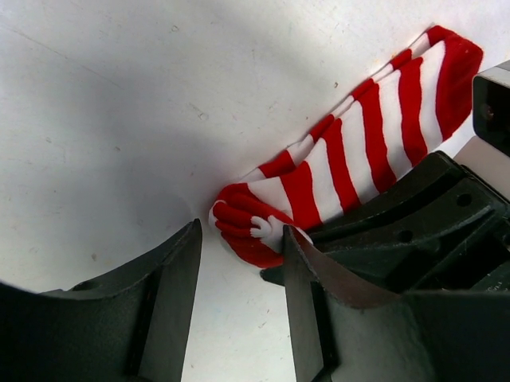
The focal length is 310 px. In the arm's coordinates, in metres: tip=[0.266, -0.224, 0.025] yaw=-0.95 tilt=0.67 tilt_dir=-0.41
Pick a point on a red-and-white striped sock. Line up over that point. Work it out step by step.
Red-and-white striped sock: at (406, 109)
Where the gripper would land: (240, 229)
Offset right in the image ≈ 0.118 m
Offset up in the image ≈ 0.040 m
Image right, in the arm's axes = (cos(yaw), sin(yaw)) = (cos(-0.95), sin(-0.95)) = (0.582, -0.813)
Image up, in the arm's axes = (-sin(yaw), cos(yaw)) = (0.813, 0.582)
Move = offset right · image right + offset up · image up = 0.118 · (0.582, -0.813) + 0.040 · (0.813, 0.582) = (0.101, -0.073) m
Target = tip + move = (0.266, -0.224) + (0.101, -0.073) = (0.367, -0.297) m
Distance to move = √(0.101² + (-0.073)²) = 0.125 m
Lined up already (within 0.02 m)? 0.125 ≥ 0.02, so no
